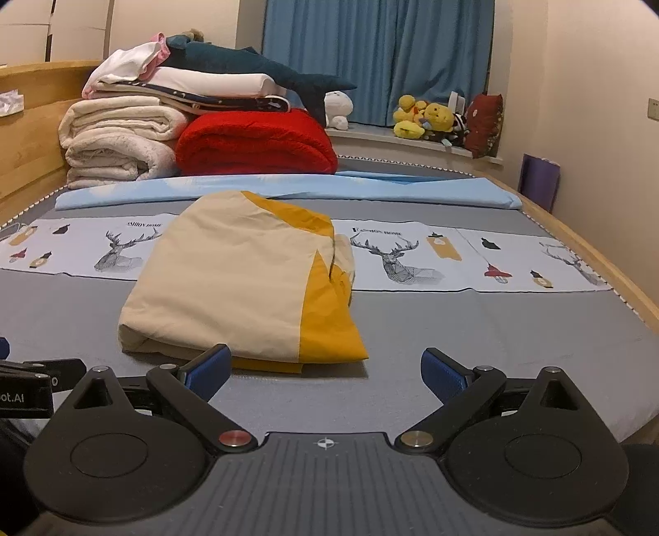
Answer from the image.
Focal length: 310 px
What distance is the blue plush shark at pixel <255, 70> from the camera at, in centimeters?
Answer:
100.6 centimeters
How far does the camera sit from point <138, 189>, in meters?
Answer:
0.883 meters
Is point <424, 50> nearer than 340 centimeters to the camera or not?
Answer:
Yes
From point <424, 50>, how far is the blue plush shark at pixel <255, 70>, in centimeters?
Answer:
146.2 centimeters
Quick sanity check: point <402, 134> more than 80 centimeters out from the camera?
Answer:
Yes
